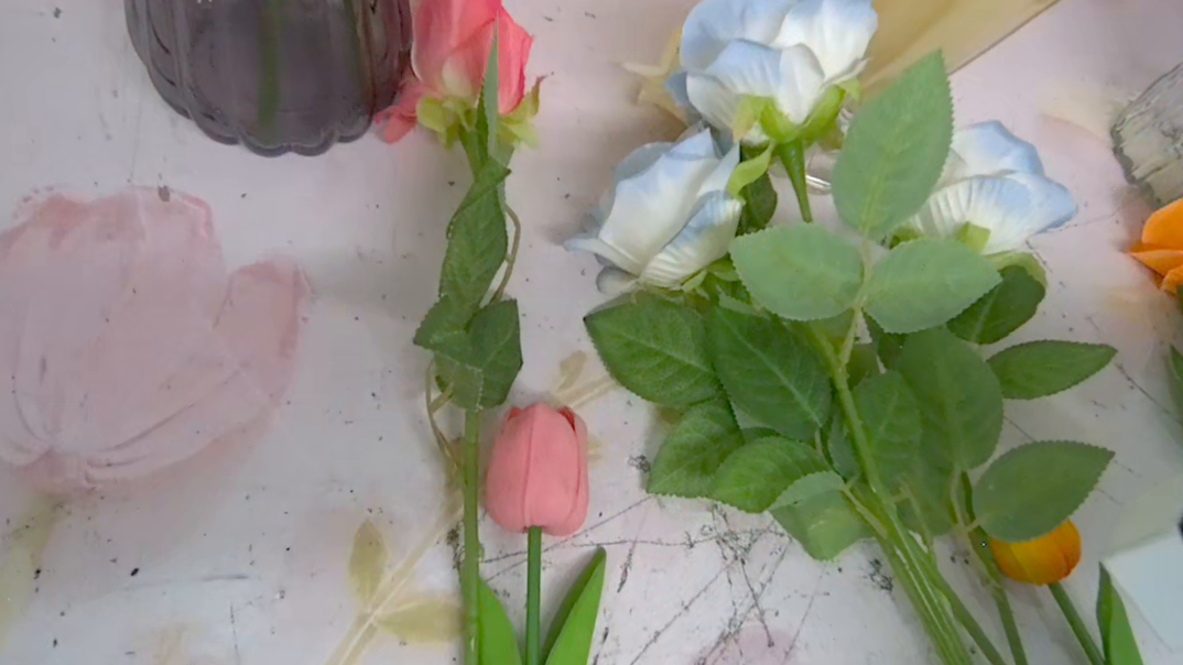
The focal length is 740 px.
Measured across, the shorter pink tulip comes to 3.4 cm.
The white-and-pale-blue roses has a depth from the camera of 25.8 cm.
